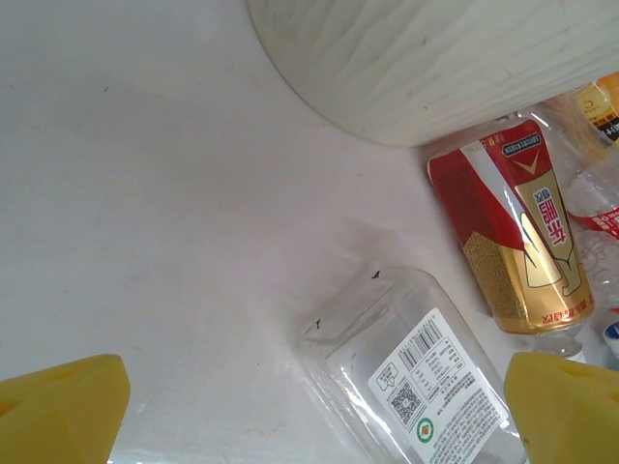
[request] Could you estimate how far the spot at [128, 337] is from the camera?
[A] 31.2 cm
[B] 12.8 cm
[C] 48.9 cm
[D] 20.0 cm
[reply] [D]
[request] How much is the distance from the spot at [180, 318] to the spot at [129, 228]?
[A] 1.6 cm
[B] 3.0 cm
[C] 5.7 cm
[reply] [C]
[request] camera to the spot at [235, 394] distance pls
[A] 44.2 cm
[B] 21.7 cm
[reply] [B]
